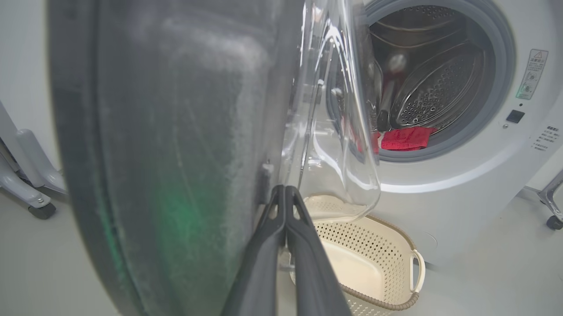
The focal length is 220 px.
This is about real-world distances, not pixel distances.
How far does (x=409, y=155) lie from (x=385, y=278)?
0.346m

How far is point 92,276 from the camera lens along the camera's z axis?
49.8 cm

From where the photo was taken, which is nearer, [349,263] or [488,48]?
[488,48]

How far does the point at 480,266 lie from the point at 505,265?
110 millimetres

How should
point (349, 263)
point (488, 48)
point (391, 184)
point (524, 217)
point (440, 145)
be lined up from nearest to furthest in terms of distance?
1. point (488, 48)
2. point (440, 145)
3. point (391, 184)
4. point (349, 263)
5. point (524, 217)

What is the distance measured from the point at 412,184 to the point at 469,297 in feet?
1.309

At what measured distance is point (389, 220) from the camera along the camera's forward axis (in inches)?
23.08

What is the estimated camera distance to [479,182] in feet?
1.465

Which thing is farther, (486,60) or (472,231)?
(472,231)

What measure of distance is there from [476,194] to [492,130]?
0.144m

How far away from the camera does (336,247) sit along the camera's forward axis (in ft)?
2.153

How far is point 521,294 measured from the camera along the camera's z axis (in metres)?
0.608

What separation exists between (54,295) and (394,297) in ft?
2.555

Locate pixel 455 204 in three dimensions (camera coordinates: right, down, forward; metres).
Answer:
(0.400, 0.081, 0.493)

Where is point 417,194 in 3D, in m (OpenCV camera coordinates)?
(0.321, 0.060, 0.513)

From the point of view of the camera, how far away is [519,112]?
1.221 ft

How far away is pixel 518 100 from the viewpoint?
364mm

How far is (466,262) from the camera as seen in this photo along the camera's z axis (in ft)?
2.244

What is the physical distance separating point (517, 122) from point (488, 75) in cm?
11.1

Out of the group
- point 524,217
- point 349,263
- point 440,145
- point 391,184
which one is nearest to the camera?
point 440,145

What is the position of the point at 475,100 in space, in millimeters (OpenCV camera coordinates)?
(363, -132, 394)

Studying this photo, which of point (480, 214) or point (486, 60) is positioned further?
point (480, 214)

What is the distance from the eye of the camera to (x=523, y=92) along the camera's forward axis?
0.356 m
